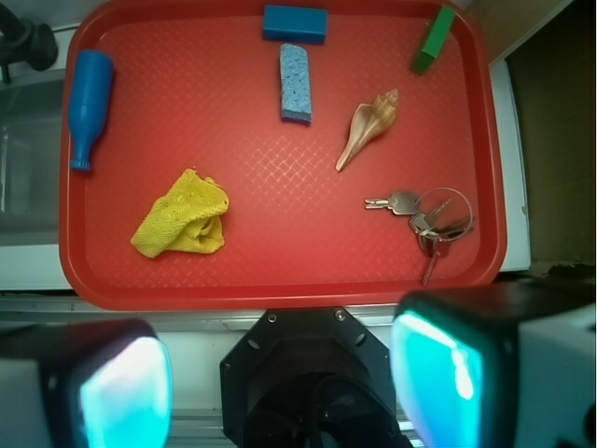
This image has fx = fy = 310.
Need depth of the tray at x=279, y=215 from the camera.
Depth: 0.266 m.
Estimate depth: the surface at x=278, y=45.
It's about 0.274 m away.
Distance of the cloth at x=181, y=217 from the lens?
It's about 0.216 m away.
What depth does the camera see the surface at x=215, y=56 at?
Roughly 0.271 m.
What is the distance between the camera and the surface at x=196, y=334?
Around 0.258 m.
